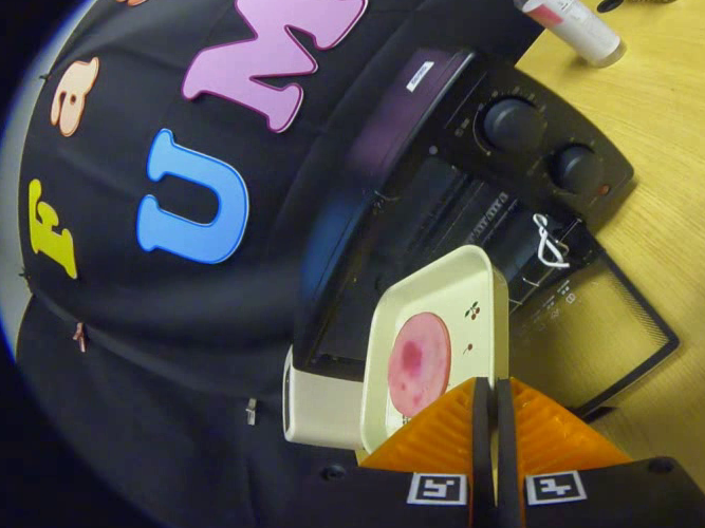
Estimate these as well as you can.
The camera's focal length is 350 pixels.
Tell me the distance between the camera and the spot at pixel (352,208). 9.5 inches
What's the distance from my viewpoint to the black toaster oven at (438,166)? 7.8 inches
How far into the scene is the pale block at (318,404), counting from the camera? 20.9 inches
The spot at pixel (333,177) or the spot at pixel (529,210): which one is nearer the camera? the spot at pixel (529,210)
